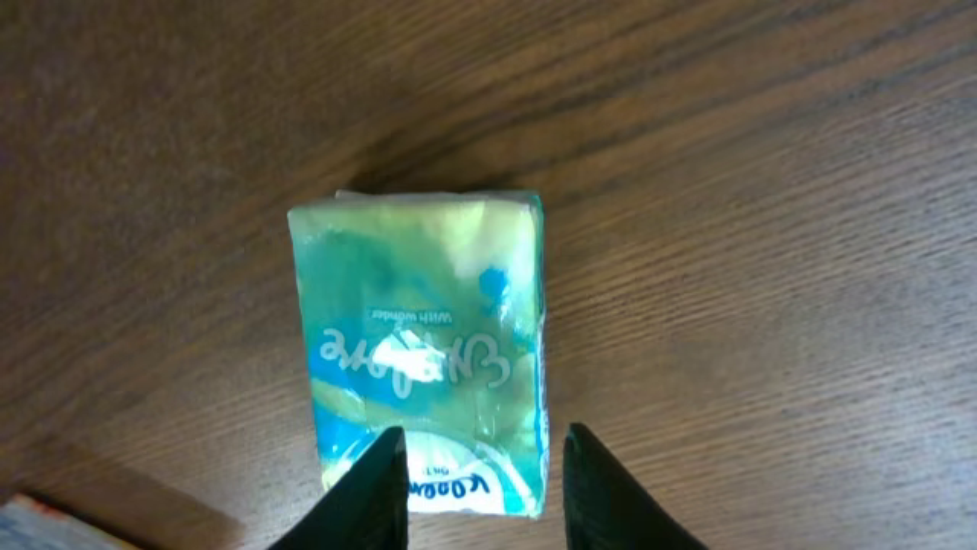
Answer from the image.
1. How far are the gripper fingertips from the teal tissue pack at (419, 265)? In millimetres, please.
39 mm away.
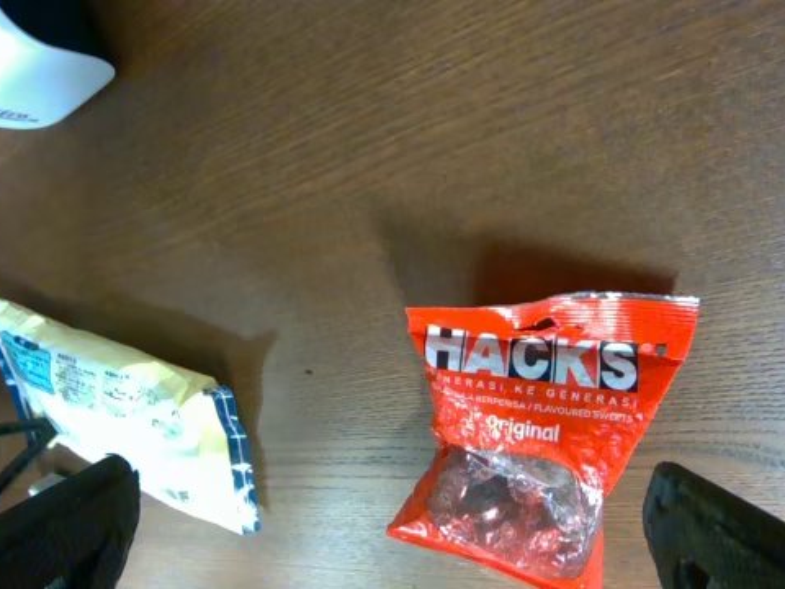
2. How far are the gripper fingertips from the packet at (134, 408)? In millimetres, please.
304 mm away.
